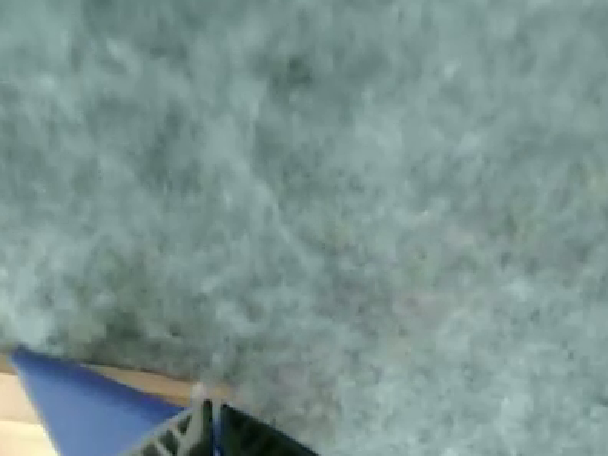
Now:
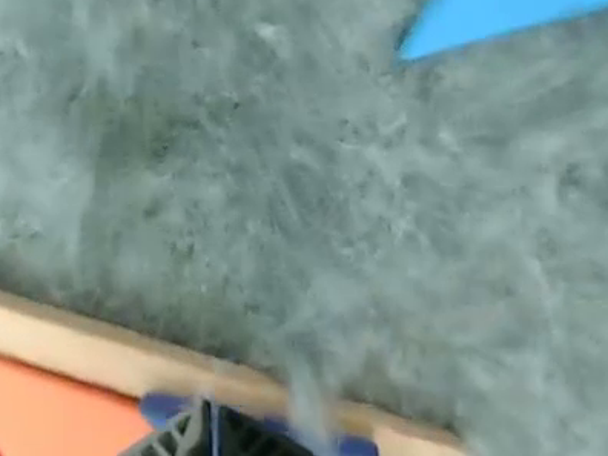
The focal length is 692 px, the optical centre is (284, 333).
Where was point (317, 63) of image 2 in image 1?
out of view
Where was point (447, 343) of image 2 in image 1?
[202, 287]
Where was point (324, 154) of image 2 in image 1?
[3, 90]
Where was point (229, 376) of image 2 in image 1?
out of view
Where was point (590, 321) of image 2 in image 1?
[357, 237]
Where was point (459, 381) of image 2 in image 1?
[227, 327]
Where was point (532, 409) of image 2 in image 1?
[315, 345]
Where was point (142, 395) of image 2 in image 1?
out of view
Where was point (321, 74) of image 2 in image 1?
out of view
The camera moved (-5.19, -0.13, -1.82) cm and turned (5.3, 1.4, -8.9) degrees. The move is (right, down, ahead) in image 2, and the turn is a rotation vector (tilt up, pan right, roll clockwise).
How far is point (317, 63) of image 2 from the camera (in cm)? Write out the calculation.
Match in image 1: out of view, so can't triangulate
Depth by eye ≈ 13.4 cm
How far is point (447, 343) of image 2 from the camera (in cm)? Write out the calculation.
Match in image 1: (202, 287)
Lens distortion: small
With the camera's turn undone = (202, 287) rotated by (-5.3, -1.4, 8.9) degrees = (188, 337)
Parallax in x = 188 - 447 = -259 px
Pixels from centre = 188 - 284 = -96 px
Depth = (focal length · move right - pixels from centre · move ahead) / parallax = (692 · (-5.19) - (-96) · (-1.82)) / (-259) = (-3591.48 - 174.72) / (-259) = -3766.2 / (-259) = 14.5 cm
